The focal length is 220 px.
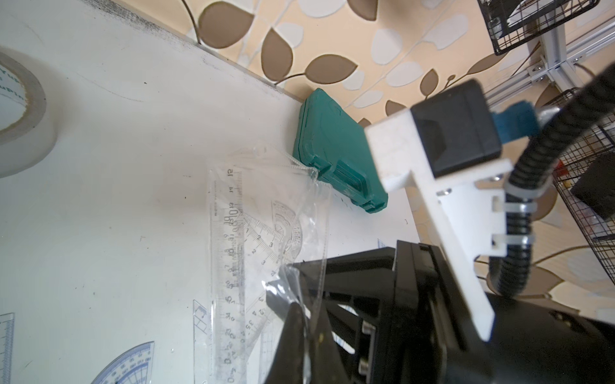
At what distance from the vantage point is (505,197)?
0.336ft

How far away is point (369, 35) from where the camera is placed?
42.8 cm

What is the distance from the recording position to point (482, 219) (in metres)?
0.105

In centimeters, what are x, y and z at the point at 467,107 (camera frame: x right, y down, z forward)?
(6.8, -3.4, 9.2)

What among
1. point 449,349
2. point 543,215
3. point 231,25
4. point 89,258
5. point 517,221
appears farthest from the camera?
point 543,215

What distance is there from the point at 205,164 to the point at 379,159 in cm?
27.3

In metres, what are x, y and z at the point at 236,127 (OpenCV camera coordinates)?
(-0.120, -0.103, 0.366)

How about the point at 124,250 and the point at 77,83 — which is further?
the point at 77,83

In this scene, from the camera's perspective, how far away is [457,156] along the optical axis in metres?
0.094

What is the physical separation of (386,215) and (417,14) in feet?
1.337

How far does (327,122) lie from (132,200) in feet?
1.122

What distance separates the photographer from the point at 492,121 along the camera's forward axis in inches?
3.53

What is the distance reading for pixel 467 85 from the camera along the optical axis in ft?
0.300

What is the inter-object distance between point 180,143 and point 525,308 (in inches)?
14.21

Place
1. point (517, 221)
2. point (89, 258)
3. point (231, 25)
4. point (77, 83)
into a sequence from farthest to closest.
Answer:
point (231, 25), point (77, 83), point (89, 258), point (517, 221)

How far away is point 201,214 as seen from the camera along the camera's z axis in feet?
0.924

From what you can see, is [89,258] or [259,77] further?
[259,77]

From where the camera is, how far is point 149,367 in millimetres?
204

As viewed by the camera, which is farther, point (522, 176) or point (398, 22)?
point (398, 22)

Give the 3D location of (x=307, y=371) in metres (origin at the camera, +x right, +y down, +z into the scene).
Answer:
(0.000, 0.051, 0.066)

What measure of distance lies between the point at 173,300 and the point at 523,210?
29.5 centimetres

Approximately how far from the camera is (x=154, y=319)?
21.8 cm

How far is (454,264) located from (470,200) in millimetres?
32
